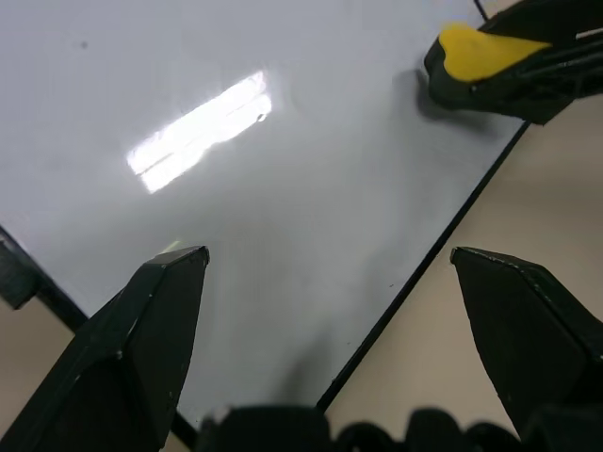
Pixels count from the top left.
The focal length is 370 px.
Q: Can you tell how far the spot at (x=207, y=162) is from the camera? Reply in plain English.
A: The depth of the spot at (x=207, y=162) is 129 millimeters.
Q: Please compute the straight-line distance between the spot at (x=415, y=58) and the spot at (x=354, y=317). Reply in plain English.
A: The estimated distance from the spot at (x=354, y=317) to the spot at (x=415, y=58) is 138 millimeters.
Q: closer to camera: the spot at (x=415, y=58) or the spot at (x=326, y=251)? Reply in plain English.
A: In the depth comparison of the spot at (x=415, y=58) and the spot at (x=326, y=251), the closer one is the spot at (x=326, y=251).
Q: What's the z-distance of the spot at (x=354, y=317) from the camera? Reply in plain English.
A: The distance between the lens and the spot at (x=354, y=317) is 146 millimeters.
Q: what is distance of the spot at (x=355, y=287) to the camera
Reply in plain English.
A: The depth of the spot at (x=355, y=287) is 149 millimeters.
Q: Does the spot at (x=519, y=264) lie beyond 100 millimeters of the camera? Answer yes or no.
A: No
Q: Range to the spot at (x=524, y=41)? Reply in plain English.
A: The spot at (x=524, y=41) has a depth from the camera of 169 millimeters.
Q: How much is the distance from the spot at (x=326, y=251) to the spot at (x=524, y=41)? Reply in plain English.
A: The distance of the spot at (x=326, y=251) from the spot at (x=524, y=41) is about 135 millimeters.
